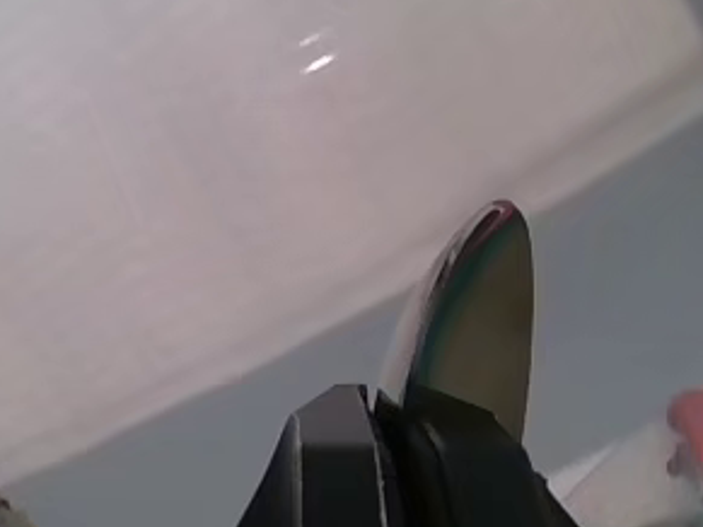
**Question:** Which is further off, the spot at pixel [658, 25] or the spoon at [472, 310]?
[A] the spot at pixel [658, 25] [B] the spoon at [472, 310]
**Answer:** A

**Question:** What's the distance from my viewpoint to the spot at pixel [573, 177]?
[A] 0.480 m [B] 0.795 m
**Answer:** B

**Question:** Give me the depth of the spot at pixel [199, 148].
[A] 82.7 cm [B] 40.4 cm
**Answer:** A

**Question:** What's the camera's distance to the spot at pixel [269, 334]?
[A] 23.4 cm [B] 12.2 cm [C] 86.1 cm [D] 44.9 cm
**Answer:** C

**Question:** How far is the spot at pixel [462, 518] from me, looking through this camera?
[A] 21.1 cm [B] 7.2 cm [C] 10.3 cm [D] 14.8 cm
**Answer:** B

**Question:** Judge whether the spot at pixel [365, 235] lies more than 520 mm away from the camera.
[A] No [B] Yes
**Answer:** B

